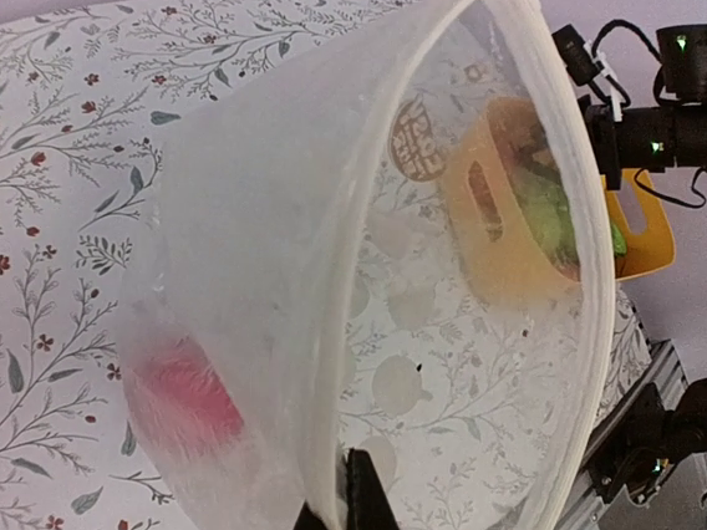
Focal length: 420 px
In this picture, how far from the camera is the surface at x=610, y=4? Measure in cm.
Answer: 47.5
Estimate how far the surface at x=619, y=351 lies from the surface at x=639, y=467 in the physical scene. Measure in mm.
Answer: 164
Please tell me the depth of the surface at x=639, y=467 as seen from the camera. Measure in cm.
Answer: 43.2
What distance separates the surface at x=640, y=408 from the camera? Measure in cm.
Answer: 46.8
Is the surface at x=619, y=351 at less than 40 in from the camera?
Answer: yes
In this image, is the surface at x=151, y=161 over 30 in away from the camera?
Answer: no
